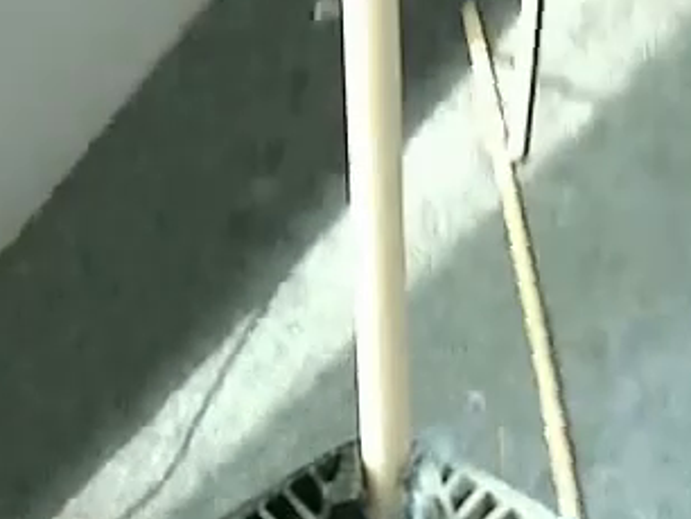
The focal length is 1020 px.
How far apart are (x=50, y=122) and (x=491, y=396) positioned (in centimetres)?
20.4

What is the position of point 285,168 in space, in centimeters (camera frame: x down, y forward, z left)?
(-3.3, 37.7, 2.2)

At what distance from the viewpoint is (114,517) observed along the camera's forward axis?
383 mm

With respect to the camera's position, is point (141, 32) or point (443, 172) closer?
point (443, 172)

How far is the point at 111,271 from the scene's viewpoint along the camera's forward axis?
406 millimetres

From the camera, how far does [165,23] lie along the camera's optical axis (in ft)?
1.330

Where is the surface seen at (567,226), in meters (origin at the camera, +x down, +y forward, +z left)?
(-0.011, 0.322, -0.071)

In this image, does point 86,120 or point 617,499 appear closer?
point 617,499

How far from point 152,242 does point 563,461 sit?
0.598 ft

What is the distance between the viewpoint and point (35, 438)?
0.408 meters

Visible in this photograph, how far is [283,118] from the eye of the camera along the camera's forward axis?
38.1 centimetres

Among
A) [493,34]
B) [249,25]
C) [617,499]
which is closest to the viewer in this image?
[617,499]

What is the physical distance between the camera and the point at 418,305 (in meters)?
0.341

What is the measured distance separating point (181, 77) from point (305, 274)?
0.327ft

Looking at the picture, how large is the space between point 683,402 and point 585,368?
0.031 m

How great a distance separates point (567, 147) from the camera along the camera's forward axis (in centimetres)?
32.6

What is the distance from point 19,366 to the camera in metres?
0.419

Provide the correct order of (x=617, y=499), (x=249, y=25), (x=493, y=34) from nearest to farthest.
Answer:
1. (x=617, y=499)
2. (x=493, y=34)
3. (x=249, y=25)

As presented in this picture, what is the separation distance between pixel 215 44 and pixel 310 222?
8.6cm

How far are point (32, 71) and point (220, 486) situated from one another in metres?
0.165

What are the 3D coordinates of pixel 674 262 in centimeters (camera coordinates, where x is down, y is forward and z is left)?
(0.1, 30.4, -10.0)

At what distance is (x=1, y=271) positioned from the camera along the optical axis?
435 mm

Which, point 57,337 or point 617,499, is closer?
point 617,499
